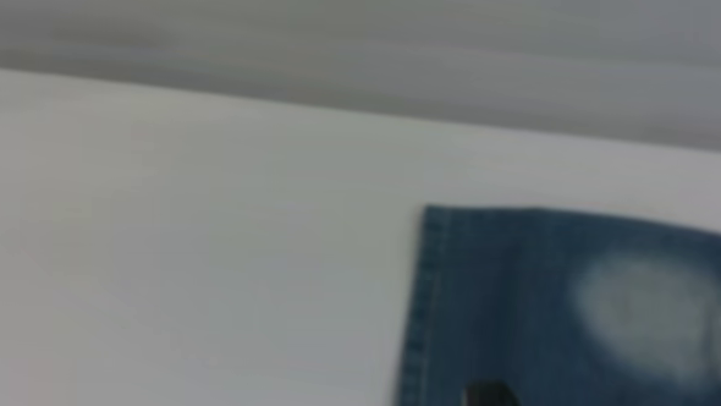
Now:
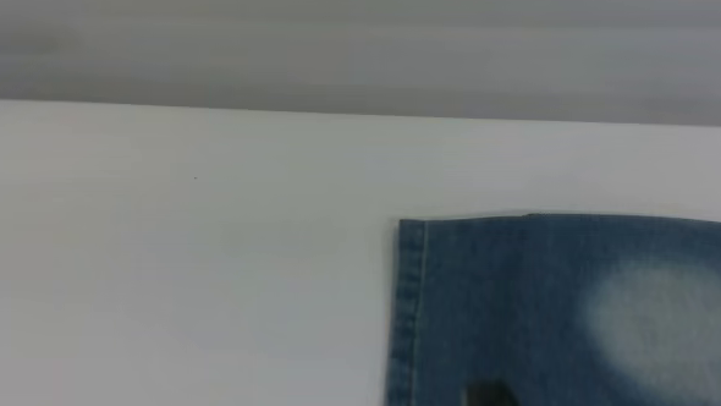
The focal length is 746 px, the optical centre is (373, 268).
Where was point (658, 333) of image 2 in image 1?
[635, 315]
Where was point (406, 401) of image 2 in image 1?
[420, 351]
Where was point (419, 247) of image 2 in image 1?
[441, 228]
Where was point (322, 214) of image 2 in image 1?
[359, 196]
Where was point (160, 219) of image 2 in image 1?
[226, 189]
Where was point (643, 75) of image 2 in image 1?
[642, 101]
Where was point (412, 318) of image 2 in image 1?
[431, 285]
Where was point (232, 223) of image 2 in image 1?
[285, 197]
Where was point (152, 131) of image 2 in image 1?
[223, 117]
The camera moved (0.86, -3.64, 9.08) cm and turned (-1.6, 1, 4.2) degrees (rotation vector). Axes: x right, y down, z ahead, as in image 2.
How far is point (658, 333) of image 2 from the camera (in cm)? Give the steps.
Same point in image 1: (635, 315)
Lens distortion: small
Corrected for the turn = (635, 315) rotated by (1.6, -1, -4.2) degrees = (622, 275)
Shift in y = 275 − 333 = -58 px
Pixels from centre = 275 − 268 = 7 px
Depth = (focal length × move down − pixels from centre × move ahead) ÷ shift = (746 × (-3.64) − 7 × 9.08) ÷ (-58) = (-2715.44 − 63.56) ÷ (-58) = -2779 ÷ (-58) = 47.9 cm
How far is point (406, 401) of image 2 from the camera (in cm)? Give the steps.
Same point in image 1: (420, 351)
Lens distortion: small
Corrected for the turn = (420, 351) rotated by (1.6, -1, -4.2) degrees = (412, 327)
Shift in y = 327 − 401 = -74 px
Pixels from centre = 327 − 268 = 59 px
Depth = (focal length × move down − pixels from centre × move ahead) ÷ shift = (746 × (-3.64) − 59 × 9.08) ÷ (-74) = (-2715.44 − 535.72) ÷ (-74) = -3251.16 ÷ (-74) = 43.9 cm
